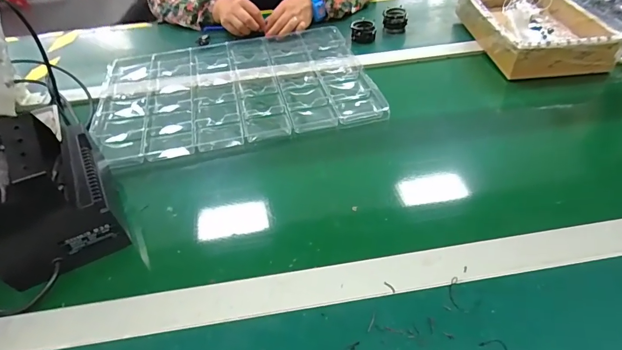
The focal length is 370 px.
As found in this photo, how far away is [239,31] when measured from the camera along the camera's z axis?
772 millimetres

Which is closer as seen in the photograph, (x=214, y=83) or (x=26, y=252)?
(x=26, y=252)

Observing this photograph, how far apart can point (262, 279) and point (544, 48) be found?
1.838 feet

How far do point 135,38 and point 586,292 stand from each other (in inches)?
37.37

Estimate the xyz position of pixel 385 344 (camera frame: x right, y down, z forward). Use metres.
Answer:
(0.063, 0.146, 0.318)

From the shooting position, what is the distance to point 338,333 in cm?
32.7

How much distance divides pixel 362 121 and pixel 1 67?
0.43 meters

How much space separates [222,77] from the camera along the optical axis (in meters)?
0.66

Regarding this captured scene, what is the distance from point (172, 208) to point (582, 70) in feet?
2.23

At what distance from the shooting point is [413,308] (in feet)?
1.11

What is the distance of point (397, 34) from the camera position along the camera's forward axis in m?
0.78

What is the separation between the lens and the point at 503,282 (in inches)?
13.91

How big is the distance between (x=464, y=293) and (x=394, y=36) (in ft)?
1.97

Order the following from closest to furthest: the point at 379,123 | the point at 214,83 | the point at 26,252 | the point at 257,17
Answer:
the point at 26,252, the point at 379,123, the point at 214,83, the point at 257,17

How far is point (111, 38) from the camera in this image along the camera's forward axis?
85.4 centimetres

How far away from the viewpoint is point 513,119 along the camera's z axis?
66.8 cm

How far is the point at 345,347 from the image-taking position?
319 millimetres

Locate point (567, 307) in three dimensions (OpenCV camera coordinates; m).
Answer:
(0.231, 0.120, 0.334)

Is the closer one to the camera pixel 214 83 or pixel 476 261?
pixel 476 261

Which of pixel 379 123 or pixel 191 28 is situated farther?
pixel 191 28

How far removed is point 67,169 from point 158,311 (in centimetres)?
17.7

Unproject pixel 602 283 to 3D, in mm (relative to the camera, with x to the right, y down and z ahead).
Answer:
(273, 102, 347)

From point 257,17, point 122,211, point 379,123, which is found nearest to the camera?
point 122,211
